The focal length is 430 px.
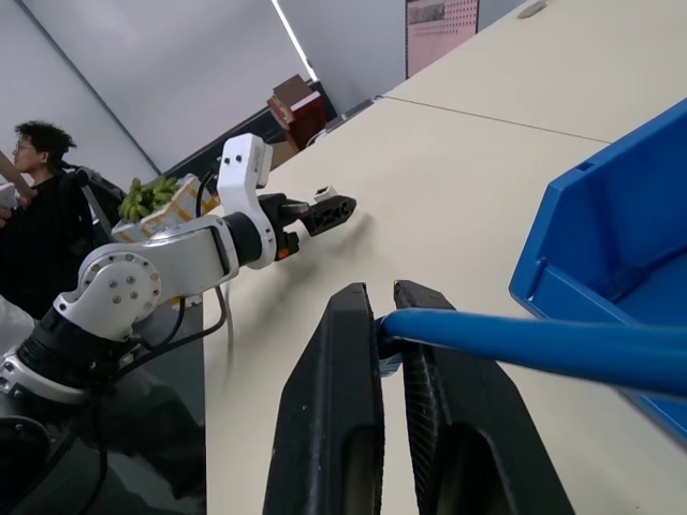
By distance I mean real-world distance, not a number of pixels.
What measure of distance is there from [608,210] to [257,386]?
263mm

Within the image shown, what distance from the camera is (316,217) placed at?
16.73 inches

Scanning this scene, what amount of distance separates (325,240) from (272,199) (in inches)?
3.01

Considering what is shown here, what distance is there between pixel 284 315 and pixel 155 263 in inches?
4.75

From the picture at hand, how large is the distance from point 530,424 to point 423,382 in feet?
0.054

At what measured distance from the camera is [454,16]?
0.943 m

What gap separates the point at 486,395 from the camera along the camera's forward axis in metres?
0.062

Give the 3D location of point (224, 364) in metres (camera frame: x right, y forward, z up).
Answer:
(-0.099, 0.370, -0.093)

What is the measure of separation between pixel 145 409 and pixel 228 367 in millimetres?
573

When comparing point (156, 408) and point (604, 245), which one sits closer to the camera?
point (604, 245)

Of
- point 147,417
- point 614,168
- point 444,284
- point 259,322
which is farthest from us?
point 147,417

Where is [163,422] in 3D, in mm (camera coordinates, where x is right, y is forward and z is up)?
(-352, 848, -332)

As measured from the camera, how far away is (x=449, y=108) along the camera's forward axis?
57.3cm

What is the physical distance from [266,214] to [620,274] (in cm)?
28.8

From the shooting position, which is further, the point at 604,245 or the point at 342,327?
the point at 604,245

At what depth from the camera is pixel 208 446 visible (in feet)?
0.991

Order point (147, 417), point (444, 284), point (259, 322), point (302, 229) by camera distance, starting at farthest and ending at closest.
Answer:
point (147, 417) > point (302, 229) > point (259, 322) > point (444, 284)

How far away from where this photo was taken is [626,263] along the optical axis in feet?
0.751

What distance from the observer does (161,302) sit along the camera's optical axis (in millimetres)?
340

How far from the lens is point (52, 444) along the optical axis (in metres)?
0.305

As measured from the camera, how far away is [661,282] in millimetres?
224

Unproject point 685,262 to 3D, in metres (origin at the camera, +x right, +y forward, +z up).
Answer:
(0.188, 0.226, -0.002)

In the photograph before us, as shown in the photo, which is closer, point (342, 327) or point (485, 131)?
point (342, 327)
